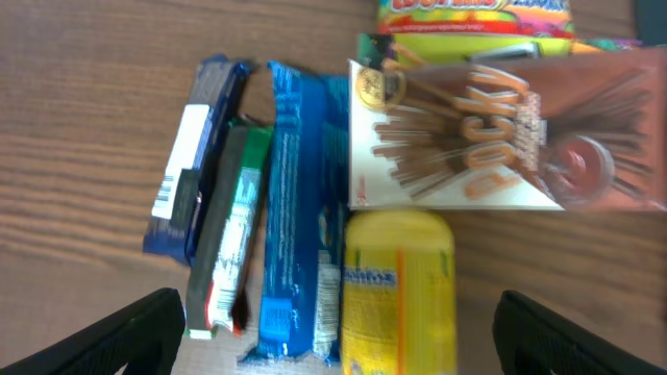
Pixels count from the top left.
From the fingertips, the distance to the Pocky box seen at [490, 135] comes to 4.4 inches.
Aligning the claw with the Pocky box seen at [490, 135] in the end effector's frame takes 2.8 inches to the right and 1.0 inches up.
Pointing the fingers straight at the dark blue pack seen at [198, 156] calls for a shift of 3.2 inches to the left and 0.0 inches up.
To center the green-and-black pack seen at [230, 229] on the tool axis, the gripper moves 2.4 inches to the left and 1.4 inches down.
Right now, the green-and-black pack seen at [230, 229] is 4.6 inches from the gripper tips.
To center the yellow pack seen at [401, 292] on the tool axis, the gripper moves 1.2 inches to the right and 1.5 inches down.
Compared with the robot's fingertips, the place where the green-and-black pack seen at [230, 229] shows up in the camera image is higher.
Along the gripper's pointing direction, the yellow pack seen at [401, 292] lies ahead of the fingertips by 1.9 inches.
